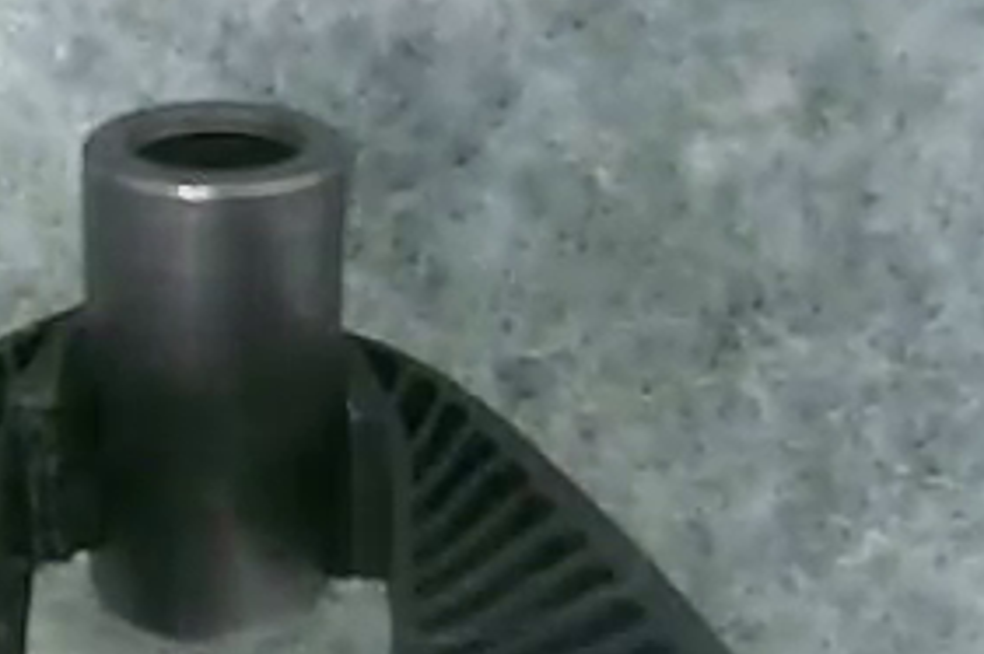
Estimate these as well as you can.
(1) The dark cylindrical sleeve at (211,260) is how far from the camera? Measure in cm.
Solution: approx. 10.8 cm
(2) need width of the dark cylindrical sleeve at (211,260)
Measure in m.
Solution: approx. 0.019 m
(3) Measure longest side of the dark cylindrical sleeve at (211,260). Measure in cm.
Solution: approx. 3.9 cm
